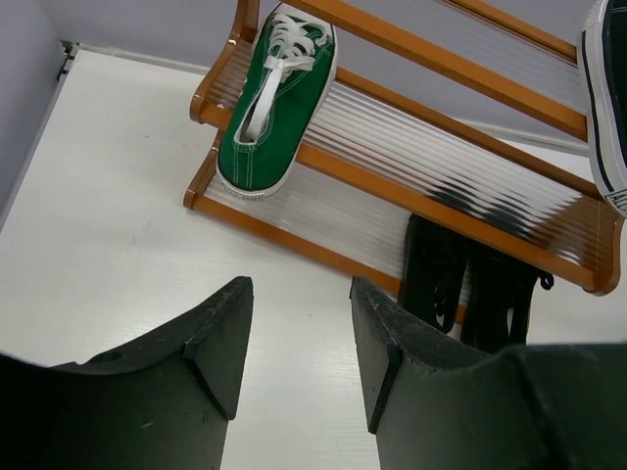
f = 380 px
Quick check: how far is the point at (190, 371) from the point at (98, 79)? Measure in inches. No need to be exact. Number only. 25
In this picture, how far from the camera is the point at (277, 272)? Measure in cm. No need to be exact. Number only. 51
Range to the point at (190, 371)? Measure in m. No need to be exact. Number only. 0.08
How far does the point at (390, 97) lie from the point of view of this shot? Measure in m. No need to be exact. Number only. 0.45
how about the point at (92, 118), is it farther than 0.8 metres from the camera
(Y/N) N
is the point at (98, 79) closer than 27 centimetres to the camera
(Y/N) N
